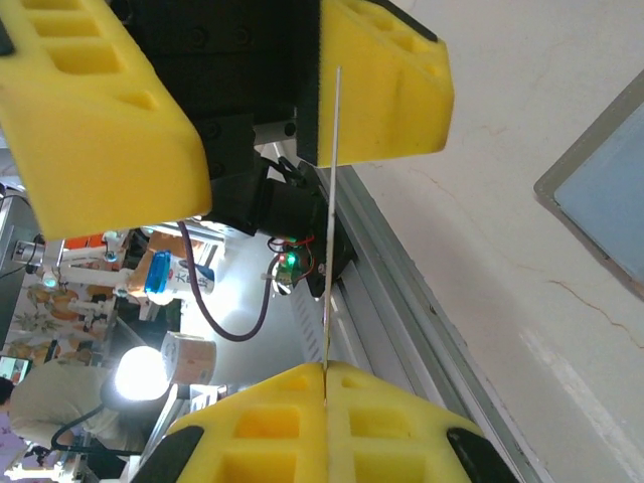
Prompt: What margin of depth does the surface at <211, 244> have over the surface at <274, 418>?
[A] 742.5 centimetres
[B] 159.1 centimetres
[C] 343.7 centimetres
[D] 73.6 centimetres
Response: D

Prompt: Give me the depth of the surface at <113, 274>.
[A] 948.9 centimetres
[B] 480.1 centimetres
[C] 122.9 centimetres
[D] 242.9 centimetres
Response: C

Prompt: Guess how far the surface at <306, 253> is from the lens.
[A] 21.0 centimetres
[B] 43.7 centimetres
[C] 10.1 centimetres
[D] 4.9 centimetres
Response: B

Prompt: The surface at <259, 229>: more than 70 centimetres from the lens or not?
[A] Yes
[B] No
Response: B

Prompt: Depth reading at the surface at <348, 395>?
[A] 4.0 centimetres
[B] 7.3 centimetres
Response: B

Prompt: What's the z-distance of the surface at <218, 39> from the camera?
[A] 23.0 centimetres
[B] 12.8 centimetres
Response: B

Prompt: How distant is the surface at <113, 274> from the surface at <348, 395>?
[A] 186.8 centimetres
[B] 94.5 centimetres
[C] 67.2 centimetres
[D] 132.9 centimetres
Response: D

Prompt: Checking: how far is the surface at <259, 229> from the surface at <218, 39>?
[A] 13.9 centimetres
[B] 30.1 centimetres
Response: B

